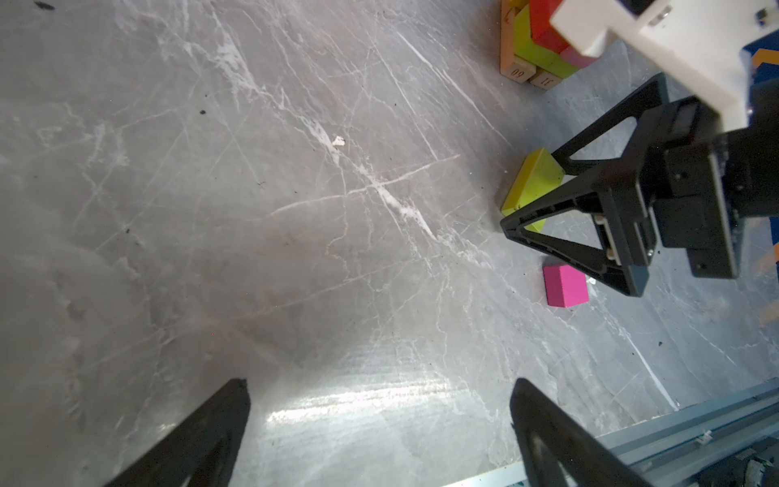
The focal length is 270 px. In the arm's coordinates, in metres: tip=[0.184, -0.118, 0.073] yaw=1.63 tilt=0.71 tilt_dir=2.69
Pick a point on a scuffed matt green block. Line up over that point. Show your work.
Scuffed matt green block: at (536, 54)
Where the gripper would land: (331, 352)
Offset right in the image: about 0.150 m
Offset up in the image: about 0.199 m
Image right, in the arm's axes = (cos(yaw), sin(yaw)) = (cos(1.63), sin(1.63)) = (-0.059, 0.998)
Image up, in the arm's axes = (-sin(yaw), cos(yaw)) = (-0.998, -0.059)
Move = offset right * image right + offset up * image up = 0.150 * (-0.059, 0.998) + 0.199 * (-0.998, -0.059) = (-0.207, 0.138) m
Target = tip + move = (0.184, -0.118) + (-0.207, 0.138) = (-0.023, 0.020) m
Length of the move = sqrt((-0.207)^2 + 0.138^2) = 0.249 m
Lined up before the move (within 0.02 m)? 0.249 >= 0.02, so no
